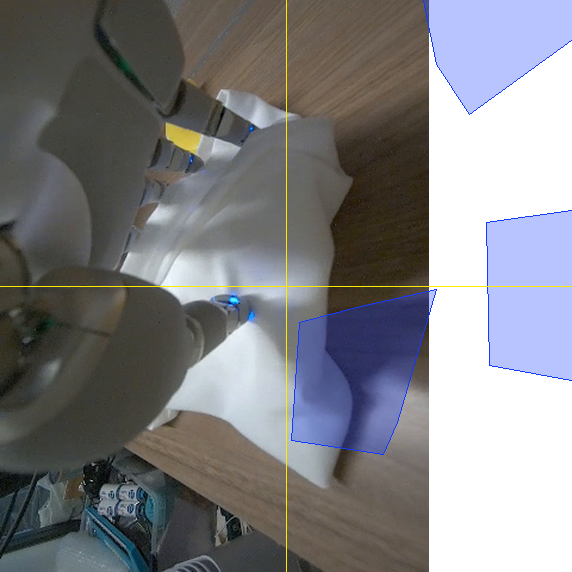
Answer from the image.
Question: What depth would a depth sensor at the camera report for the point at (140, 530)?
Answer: 1.20 meters

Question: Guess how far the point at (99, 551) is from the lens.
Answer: 1.32 meters

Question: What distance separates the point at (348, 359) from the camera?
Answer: 0.13 meters

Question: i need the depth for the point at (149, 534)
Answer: 1.18 meters

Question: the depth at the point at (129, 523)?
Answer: 1.22 meters

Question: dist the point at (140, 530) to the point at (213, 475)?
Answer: 1.34 meters

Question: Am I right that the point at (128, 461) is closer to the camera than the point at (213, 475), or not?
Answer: No

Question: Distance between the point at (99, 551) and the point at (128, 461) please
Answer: 0.31 meters

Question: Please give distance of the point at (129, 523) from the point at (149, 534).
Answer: 0.10 meters

